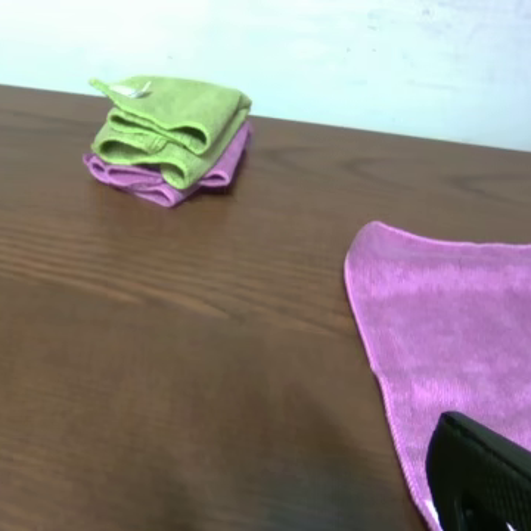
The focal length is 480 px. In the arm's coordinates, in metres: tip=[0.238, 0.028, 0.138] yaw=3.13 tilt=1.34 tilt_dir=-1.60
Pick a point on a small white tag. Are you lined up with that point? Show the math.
Small white tag: at (134, 93)
Spot straight below the gripper: below the image
Gap right in the image ≈ -0.062 m
Gap up in the image ≈ 0.394 m
Image right, in the arm's axes = (cos(yaw), sin(yaw)) = (cos(3.13), sin(3.13)) = (-1.000, 0.012)
Image up, in the arm's axes = (-sin(yaw), cos(yaw)) = (-0.012, -1.000)
Move = gap right · image right + gap up · image up = -0.062 · (-1.000, 0.012) + 0.394 · (-0.012, -1.000) = (0.057, -0.395) m
Target = tip + move = (0.238, 0.028) + (0.057, -0.395) = (0.295, -0.367) m
Distance to move = √(0.057² + (-0.395)²) = 0.399 m
Lined up (within 0.02 m)? 0.399 ≥ 0.02, so no
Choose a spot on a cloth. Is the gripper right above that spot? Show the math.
Cloth: at (518, 332)
Spot straight below the gripper: below the image
Gap right in the image ≈ 0.230 m
Gap up in the image ≈ 0.177 m
Image right, in the arm's axes = (cos(yaw), sin(yaw)) = (cos(3.13), sin(3.13)) = (-1.000, 0.012)
Image up, in the arm's axes = (-sin(yaw), cos(yaw)) = (-0.012, -1.000)
Move = gap right · image right + gap up · image up = 0.230 · (-1.000, 0.012) + 0.177 · (-0.012, -1.000) = (-0.232, -0.174) m
Target = tip + move = (0.238, 0.028) + (-0.232, -0.174) = (0.006, -0.146) m
Distance to move = √((-0.232)² + (-0.174)²) = 0.290 m
Lined up (within 0.02 m)? 0.290 ≥ 0.02, so no
